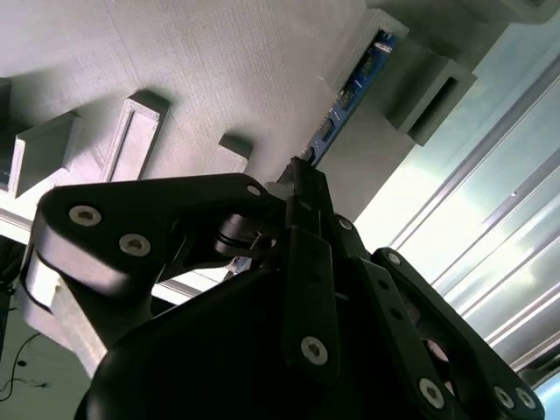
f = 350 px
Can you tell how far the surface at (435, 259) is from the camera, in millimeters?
225
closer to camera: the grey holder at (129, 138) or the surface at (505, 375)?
surface at (505, 375)
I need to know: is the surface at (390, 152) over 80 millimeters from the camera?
yes
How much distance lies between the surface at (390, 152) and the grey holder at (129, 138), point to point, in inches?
5.3
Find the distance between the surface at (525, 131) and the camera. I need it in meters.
0.181
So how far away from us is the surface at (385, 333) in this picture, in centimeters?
7.8
